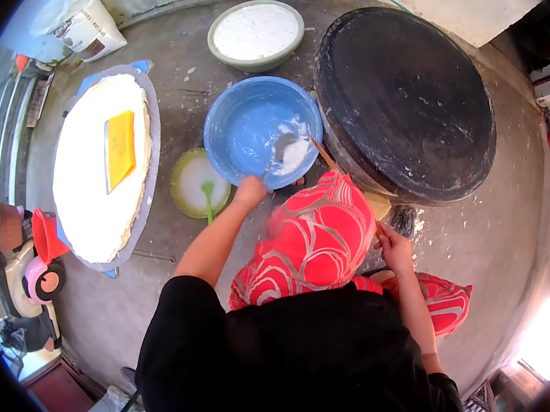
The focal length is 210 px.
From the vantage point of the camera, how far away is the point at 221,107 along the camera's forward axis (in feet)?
1.935

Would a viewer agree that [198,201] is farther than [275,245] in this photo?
Yes

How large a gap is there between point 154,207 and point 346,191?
2.509ft

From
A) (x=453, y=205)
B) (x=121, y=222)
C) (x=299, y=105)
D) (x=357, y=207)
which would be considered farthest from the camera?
(x=453, y=205)

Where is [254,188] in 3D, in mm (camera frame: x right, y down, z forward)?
(-47, -40, 469)

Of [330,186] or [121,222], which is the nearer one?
[330,186]

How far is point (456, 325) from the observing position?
0.280 meters

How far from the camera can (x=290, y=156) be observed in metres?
0.671

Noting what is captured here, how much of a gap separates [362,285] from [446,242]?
0.660 metres

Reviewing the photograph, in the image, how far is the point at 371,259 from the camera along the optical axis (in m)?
0.709

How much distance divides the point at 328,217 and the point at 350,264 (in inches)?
3.37

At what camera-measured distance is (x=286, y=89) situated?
575 millimetres

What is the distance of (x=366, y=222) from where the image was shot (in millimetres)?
263

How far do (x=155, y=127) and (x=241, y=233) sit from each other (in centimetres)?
45.6

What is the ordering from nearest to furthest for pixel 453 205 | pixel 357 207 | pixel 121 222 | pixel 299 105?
pixel 357 207, pixel 121 222, pixel 299 105, pixel 453 205

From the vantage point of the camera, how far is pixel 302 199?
0.330 metres

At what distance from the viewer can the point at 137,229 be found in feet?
1.310

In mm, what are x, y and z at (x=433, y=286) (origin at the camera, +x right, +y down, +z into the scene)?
(363, 194, 363)

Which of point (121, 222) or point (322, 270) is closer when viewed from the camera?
point (322, 270)

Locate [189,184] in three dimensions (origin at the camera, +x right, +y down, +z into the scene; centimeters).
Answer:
(-30.1, -7.2, 69.5)

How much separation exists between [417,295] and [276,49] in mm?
775

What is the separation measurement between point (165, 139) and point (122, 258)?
493mm

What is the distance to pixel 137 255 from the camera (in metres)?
0.763
